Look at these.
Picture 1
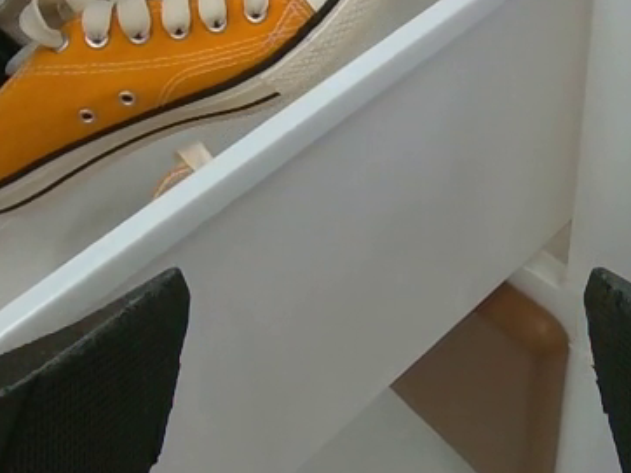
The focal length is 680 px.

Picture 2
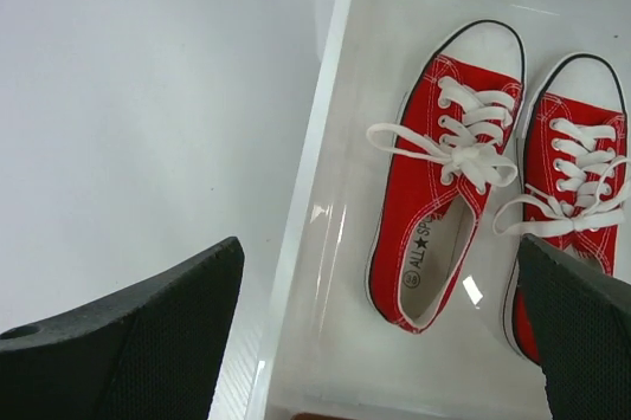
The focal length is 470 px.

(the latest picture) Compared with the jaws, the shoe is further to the right in the image.
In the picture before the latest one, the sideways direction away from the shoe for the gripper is right.
